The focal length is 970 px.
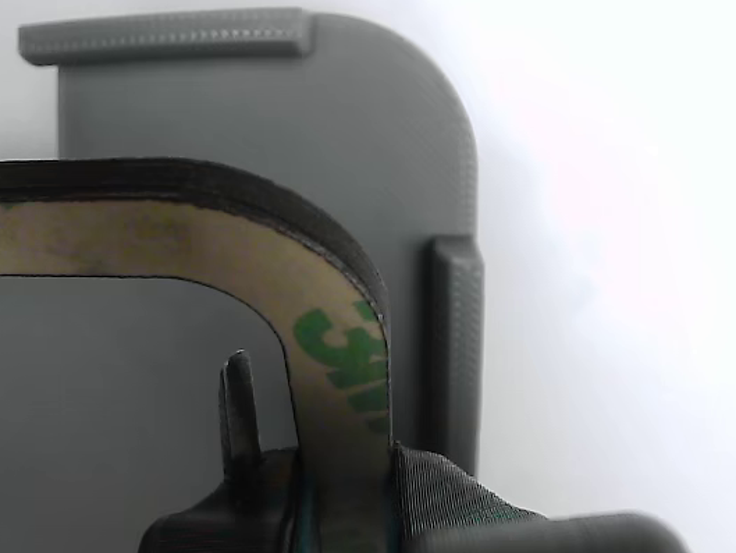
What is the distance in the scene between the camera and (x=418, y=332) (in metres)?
0.19

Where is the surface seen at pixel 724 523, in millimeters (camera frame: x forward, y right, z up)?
(257, 104, -72)

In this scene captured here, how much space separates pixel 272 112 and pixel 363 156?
0.02 metres

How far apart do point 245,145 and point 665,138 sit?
0.365 feet

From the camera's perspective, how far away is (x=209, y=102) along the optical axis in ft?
0.60

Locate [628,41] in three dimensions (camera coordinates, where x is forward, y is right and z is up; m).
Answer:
(0.228, 0.065, 0.060)

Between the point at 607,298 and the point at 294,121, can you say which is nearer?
the point at 294,121

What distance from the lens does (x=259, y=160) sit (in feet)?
0.60

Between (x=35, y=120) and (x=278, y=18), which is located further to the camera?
(x=35, y=120)

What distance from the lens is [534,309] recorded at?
245mm

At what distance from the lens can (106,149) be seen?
0.18 m

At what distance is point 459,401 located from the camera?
17.4 centimetres

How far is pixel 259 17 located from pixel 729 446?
0.18m

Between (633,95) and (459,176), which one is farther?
(633,95)

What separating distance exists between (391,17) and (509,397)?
10.3 cm

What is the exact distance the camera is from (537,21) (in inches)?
8.98

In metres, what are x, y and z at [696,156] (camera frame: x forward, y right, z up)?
(0.233, 0.084, 0.031)

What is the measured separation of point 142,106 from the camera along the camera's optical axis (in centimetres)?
18.2

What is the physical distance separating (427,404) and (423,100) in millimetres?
58

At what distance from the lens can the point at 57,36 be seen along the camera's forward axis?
0.16m
